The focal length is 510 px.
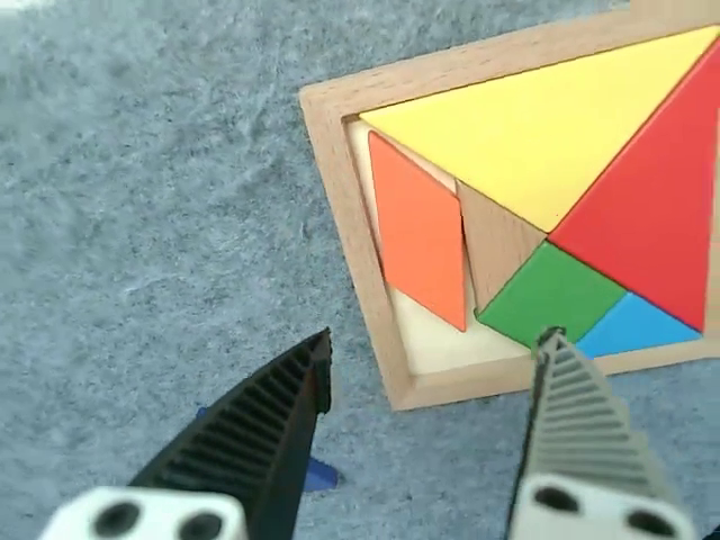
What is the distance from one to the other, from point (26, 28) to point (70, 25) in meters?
0.013

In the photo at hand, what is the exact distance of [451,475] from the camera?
218 millimetres

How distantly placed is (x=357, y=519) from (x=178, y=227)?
15.4 cm

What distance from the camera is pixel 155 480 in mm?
80

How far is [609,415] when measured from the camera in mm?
90

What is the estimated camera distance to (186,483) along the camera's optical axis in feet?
0.266

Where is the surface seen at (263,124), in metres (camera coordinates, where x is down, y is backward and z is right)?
(-0.043, -0.150, -0.029)

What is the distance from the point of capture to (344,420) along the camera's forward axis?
204 millimetres

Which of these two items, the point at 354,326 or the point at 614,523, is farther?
the point at 354,326

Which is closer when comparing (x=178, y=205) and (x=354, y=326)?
(x=178, y=205)

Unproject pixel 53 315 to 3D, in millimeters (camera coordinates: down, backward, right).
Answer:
(16, -184, -111)

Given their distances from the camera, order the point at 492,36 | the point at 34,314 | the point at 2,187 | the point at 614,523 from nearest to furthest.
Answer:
the point at 614,523
the point at 492,36
the point at 2,187
the point at 34,314

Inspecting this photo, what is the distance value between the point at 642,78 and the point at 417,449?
15.5 centimetres

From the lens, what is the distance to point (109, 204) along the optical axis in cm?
16.4

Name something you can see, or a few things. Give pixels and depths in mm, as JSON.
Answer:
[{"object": "green square", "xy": [551, 294], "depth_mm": 164}, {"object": "square wooden tray", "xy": [326, 106], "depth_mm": 140}, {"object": "yellow triangle", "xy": [540, 123], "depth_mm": 140}, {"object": "blue triangle", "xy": [636, 327], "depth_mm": 169}, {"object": "orange parallelogram", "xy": [419, 231], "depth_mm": 157}, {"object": "red triangle", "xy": [657, 226], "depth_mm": 152}]

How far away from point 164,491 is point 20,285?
138 millimetres

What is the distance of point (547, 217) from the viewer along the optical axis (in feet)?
0.499

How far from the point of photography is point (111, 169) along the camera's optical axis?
15.8 cm
